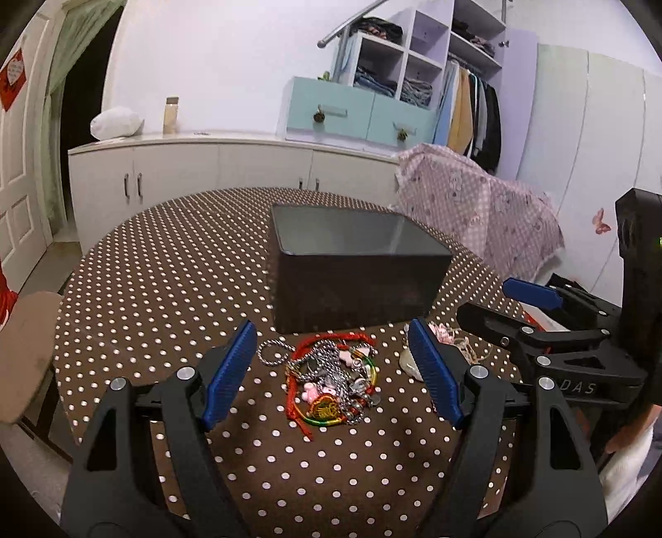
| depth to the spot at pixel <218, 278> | 21.8 cm |
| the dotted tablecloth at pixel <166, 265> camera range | 21.5 cm |
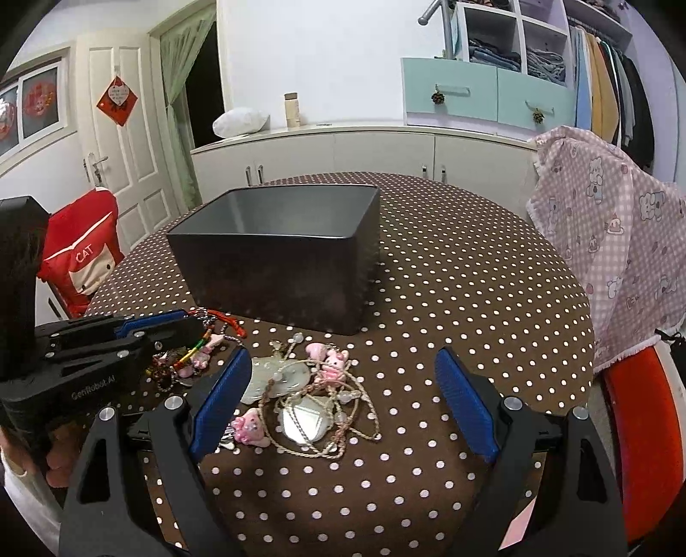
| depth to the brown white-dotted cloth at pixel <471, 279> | 19.9 cm |
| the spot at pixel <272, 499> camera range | 8.5 cm |
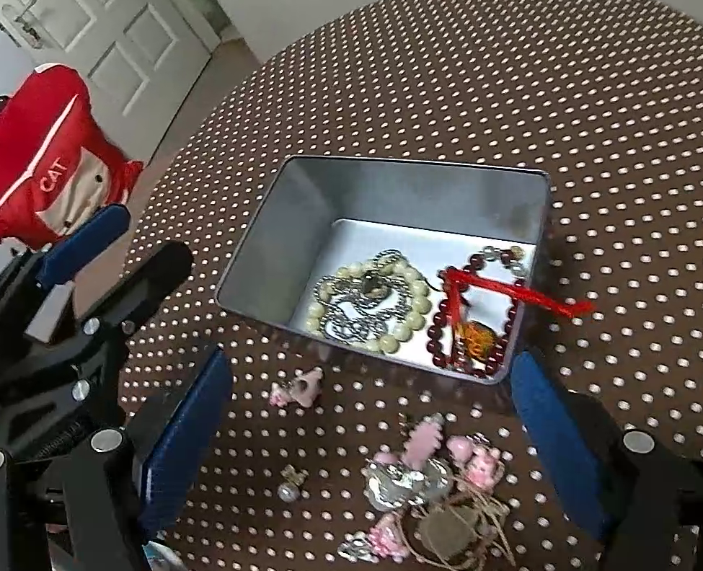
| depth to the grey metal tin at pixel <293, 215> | 25.1 cm |
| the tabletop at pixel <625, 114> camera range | 23.4 cm |
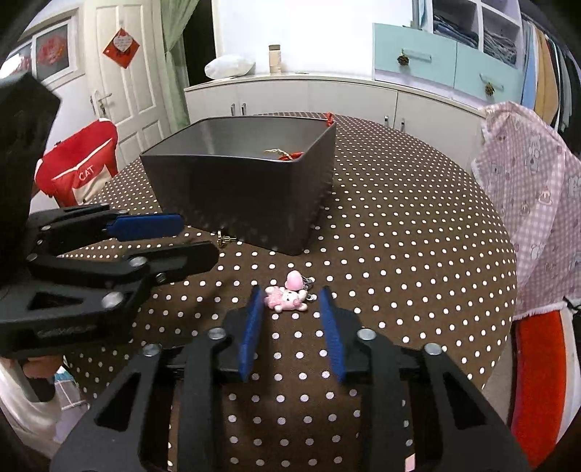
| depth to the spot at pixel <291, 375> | 9.6 cm |
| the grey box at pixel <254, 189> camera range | 12.4 cm |
